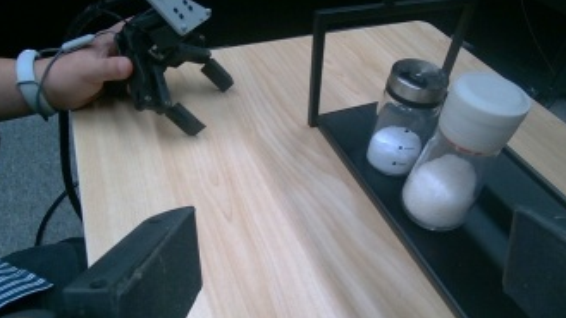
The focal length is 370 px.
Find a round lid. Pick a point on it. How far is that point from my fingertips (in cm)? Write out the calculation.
Where the fingertips would meet: pixel (345, 226), depth ≈ 11.2 cm
Round lid: pixel (487, 105), depth ≈ 25.7 cm
Ahead = object depth - fingertip depth = 25.7 - 11.2 = 14.5 cm
Right of the fingertips ≈ 11.0 cm
Down from the fingertips ≈ -7.3 cm
Distance = sqrt(ahead^2 + right^2 + down^2) = sqrt(14.5^2 + 11.0^2 + (-7.3)^2) = 19.6 cm
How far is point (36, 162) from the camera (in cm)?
121.5
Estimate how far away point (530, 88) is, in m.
1.750
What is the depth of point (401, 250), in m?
0.353
